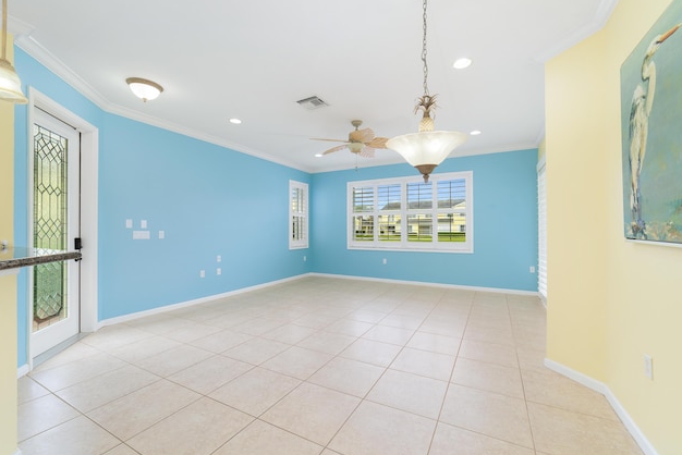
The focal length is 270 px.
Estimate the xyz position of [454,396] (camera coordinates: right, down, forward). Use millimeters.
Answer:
(840, 1249, 2011)

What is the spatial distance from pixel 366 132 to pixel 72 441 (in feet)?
11.8

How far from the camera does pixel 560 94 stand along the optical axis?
2.29 metres

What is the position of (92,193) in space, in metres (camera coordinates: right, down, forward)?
(-2.95, -0.41, 3.29)

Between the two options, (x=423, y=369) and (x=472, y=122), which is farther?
(x=472, y=122)

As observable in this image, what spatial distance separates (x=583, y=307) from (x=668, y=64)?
171 cm

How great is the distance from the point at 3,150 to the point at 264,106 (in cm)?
235

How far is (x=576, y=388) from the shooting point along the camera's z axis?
2.10 meters

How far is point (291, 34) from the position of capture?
2182 millimetres

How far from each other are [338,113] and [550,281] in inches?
119

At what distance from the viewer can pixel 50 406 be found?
1922 mm

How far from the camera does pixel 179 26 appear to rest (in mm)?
2120

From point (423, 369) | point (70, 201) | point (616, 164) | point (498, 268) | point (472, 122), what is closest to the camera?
point (616, 164)

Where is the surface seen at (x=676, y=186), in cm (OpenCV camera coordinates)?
(151, -18, 122)

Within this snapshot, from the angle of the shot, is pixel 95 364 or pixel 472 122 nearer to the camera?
pixel 95 364

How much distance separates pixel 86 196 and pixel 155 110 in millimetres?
1364

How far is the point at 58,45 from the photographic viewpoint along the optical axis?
2.35m

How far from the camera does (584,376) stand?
7.03 ft

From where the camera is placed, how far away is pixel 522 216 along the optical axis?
504cm

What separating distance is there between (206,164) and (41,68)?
7.30 feet

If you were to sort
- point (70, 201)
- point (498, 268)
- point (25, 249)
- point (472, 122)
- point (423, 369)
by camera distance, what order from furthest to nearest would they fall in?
point (498, 268)
point (472, 122)
point (70, 201)
point (423, 369)
point (25, 249)

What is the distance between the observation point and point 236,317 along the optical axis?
12.6ft

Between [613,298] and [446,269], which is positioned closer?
[613,298]
